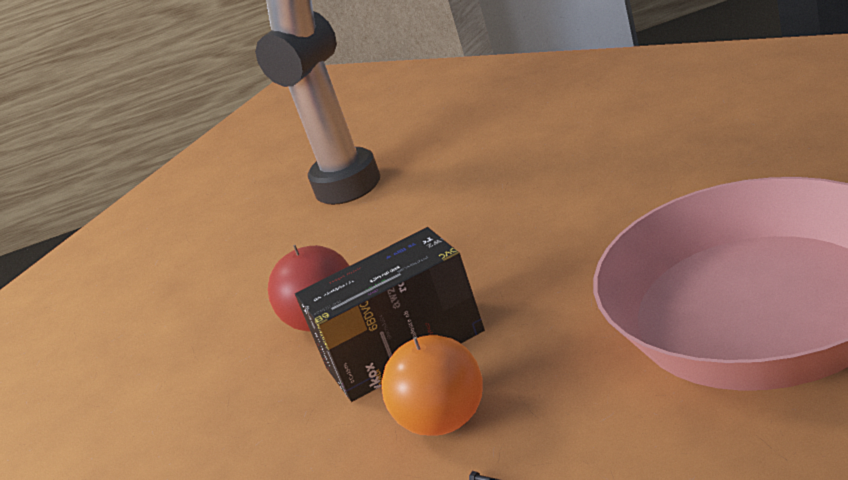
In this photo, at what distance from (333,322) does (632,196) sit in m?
0.343

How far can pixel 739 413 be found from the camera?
2.330 ft

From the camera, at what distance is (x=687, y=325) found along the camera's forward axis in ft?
2.626

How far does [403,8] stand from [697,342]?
78.71 inches

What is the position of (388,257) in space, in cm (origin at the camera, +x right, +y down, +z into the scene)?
(-3.0, 1.5, 86.5)

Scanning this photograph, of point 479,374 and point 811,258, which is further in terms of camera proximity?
point 811,258

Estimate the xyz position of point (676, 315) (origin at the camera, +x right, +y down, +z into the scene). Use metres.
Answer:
(0.198, 0.059, 0.815)

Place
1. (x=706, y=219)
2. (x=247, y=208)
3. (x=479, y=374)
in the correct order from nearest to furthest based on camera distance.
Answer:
1. (x=479, y=374)
2. (x=706, y=219)
3. (x=247, y=208)

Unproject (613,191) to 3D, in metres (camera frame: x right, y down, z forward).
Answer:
(0.185, -0.047, 1.015)

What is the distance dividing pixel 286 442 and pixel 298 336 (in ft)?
0.485

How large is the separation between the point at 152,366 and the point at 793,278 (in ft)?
1.904

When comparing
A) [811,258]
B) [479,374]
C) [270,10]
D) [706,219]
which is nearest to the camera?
[479,374]

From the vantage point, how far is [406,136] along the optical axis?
127.4 cm

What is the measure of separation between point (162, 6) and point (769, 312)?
2653mm

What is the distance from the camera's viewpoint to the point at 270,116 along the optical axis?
1.472m

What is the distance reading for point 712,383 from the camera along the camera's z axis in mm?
732

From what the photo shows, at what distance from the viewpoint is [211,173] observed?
4.447 ft

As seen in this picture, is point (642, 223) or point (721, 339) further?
point (642, 223)

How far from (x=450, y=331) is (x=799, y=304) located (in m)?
0.274

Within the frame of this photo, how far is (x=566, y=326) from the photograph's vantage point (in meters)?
0.851

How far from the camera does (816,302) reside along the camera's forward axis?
0.779 m

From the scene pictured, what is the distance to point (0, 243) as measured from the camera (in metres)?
3.350

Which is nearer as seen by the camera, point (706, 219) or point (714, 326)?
point (714, 326)
